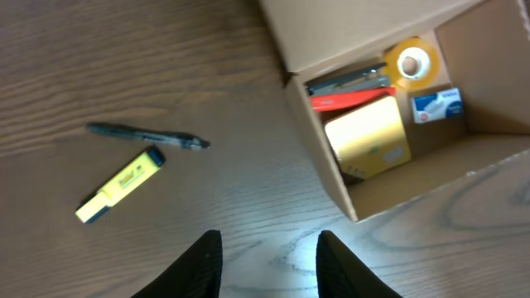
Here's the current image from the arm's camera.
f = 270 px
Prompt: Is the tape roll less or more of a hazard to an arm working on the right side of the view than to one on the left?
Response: more

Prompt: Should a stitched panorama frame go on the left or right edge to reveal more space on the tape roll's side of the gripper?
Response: right

